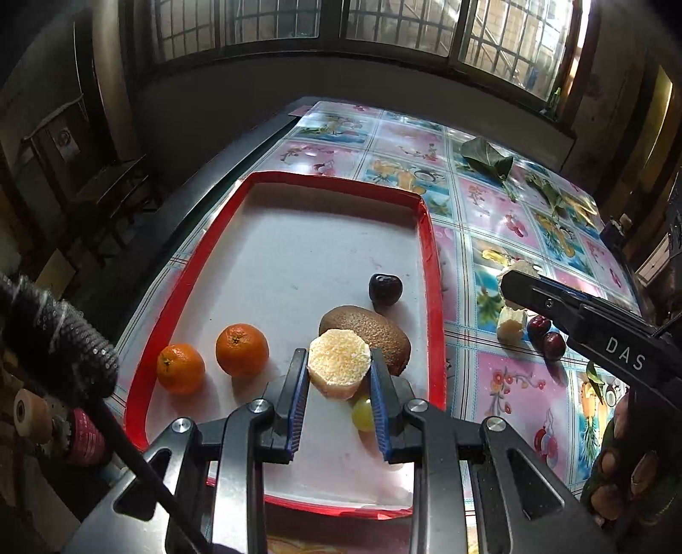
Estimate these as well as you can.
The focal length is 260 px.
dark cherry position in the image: x=385, y=289
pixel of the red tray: x=435, y=273
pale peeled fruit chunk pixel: x=339, y=362
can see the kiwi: yes
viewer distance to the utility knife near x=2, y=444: utility knife not visible
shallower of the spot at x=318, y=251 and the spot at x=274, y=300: the spot at x=274, y=300
